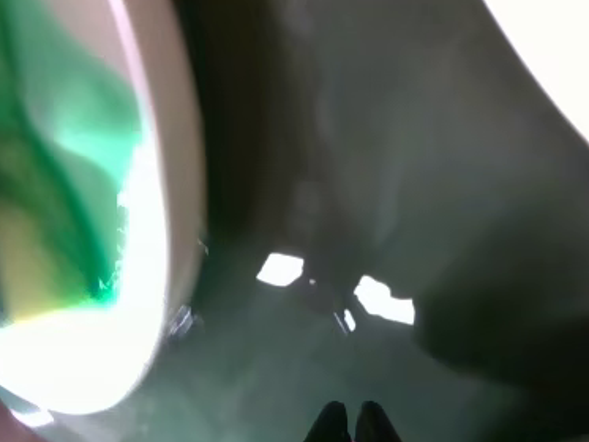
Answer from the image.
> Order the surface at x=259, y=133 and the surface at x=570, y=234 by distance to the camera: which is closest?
surface at x=570, y=234
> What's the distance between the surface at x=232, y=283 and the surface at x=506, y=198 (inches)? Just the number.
2.8
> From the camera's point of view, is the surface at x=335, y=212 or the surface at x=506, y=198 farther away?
surface at x=335, y=212
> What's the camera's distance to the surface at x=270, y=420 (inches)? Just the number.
5.6
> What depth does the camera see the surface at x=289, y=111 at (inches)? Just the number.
4.1
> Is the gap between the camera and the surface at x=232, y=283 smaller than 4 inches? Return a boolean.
False
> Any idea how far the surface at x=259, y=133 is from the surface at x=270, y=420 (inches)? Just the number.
3.2
